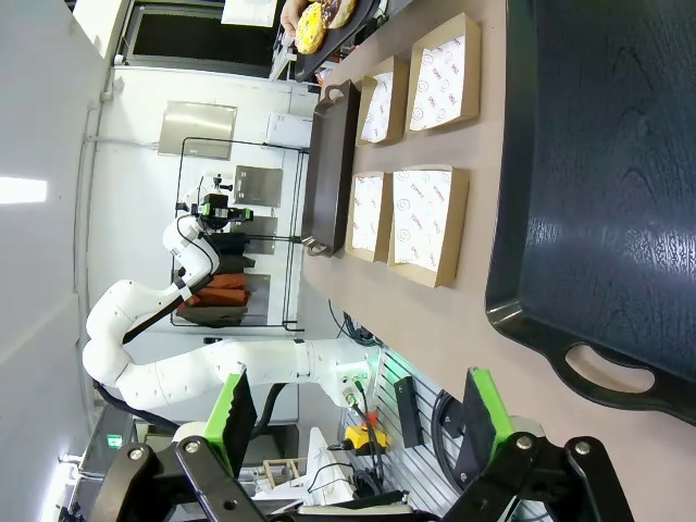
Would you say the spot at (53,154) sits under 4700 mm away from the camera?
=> Yes.
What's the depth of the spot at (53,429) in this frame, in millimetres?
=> Around 2581 mm.
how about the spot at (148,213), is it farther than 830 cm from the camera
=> No.
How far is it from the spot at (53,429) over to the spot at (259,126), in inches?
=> That's roughly 148.1 in.
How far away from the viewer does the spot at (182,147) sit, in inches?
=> About 154.1 in from the camera.
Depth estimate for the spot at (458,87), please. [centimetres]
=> 42.4 cm from the camera.
